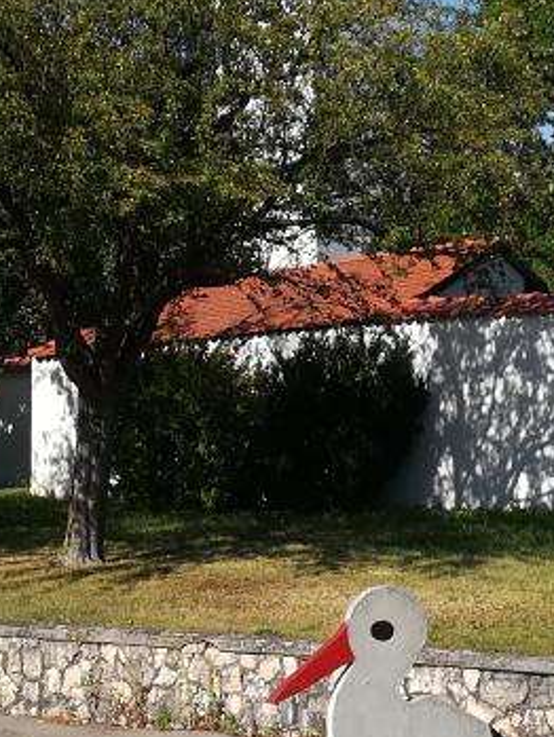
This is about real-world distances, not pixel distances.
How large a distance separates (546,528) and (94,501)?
231 inches

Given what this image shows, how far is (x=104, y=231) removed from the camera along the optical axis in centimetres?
1885

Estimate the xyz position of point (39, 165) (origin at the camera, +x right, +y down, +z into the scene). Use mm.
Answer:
(-2388, -2039, 17877)

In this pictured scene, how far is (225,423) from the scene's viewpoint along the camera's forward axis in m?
26.6

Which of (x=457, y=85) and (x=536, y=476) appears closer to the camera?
(x=457, y=85)

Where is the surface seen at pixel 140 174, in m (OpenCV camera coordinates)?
(-1.33, -1.90, 17.35)

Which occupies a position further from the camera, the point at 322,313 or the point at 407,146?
the point at 322,313

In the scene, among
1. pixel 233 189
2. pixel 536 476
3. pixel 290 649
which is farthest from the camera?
pixel 536 476

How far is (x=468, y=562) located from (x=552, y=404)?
4514 millimetres

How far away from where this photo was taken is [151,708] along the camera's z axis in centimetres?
1421

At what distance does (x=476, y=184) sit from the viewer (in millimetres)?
19556

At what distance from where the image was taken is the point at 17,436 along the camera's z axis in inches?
1528

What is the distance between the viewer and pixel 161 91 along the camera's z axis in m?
18.3

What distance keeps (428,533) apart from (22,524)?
22.4 feet

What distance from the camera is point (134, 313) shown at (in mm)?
21465

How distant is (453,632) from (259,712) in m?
3.30

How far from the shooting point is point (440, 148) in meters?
19.6

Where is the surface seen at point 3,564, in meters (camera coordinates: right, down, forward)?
(-3.41, 2.45, 22.17)

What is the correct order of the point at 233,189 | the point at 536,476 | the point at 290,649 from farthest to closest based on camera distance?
the point at 536,476 > the point at 233,189 > the point at 290,649

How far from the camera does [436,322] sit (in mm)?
25871

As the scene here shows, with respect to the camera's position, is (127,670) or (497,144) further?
(497,144)

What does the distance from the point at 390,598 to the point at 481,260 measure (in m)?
18.1

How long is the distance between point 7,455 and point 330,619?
22.1m
